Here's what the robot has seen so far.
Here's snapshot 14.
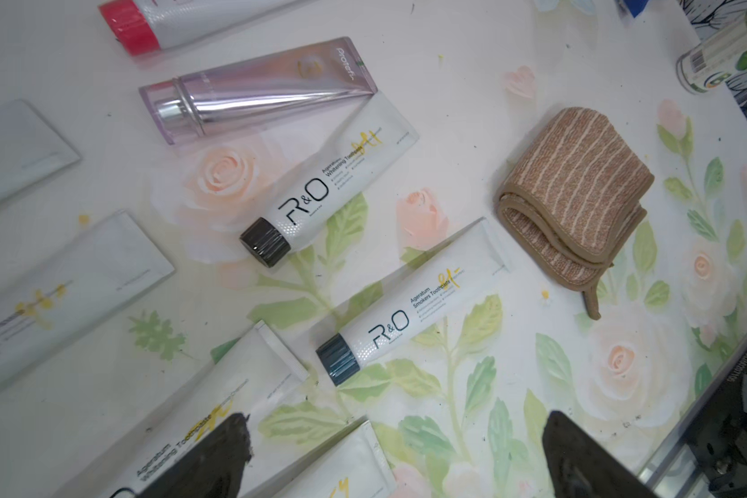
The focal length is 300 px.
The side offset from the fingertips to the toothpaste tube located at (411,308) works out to 0.6 cm to the right.
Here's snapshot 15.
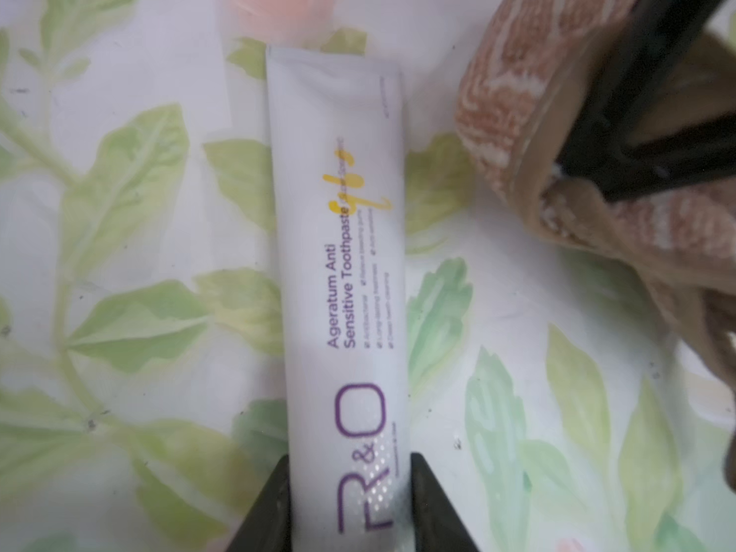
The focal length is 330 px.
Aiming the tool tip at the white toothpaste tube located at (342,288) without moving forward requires 0.5 cm to the left and 4.7 cm up.
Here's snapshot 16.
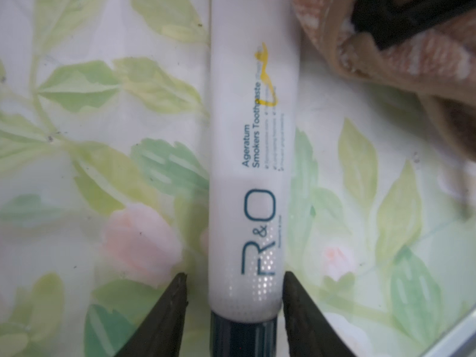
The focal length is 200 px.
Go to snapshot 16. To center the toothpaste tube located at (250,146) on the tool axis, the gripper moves 0.5 cm to the right and 5.8 cm up.
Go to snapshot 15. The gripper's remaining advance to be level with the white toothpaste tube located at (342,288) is 2.0 cm.
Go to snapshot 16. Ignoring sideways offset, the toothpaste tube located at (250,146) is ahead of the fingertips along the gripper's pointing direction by 2.1 cm.
